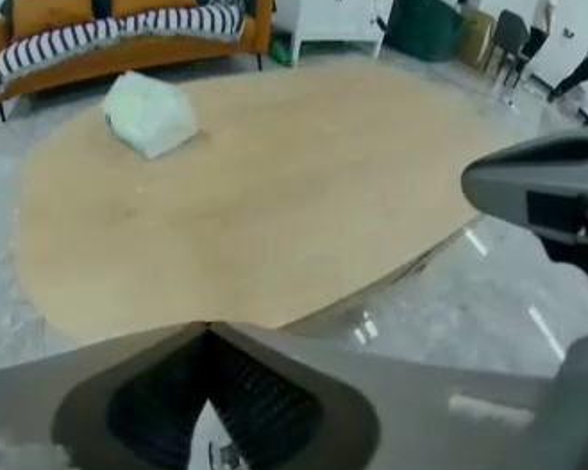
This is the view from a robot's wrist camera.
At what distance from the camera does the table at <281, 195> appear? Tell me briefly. Estimated at 0.345 m.
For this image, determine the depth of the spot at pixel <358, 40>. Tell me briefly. It's roughly 1.955 m from the lens.
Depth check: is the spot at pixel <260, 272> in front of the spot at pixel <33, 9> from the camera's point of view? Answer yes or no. Yes
